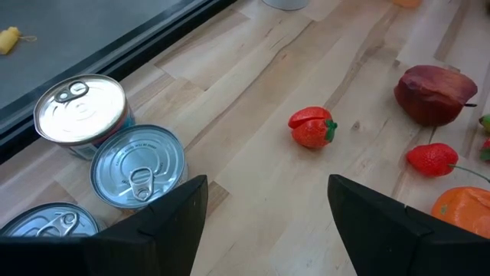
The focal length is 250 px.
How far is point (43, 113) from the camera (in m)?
0.24
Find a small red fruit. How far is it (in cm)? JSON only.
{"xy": [313, 128], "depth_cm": 25.8}
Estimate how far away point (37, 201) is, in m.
0.24
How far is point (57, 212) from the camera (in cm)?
20.6
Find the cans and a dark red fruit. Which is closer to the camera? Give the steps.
Cans: pixel (138, 165), depth ≈ 23.1 cm
Dark red fruit: pixel (435, 91), depth ≈ 27.5 cm
Depths: 23.1 < 27.5
Closer to the camera: cans
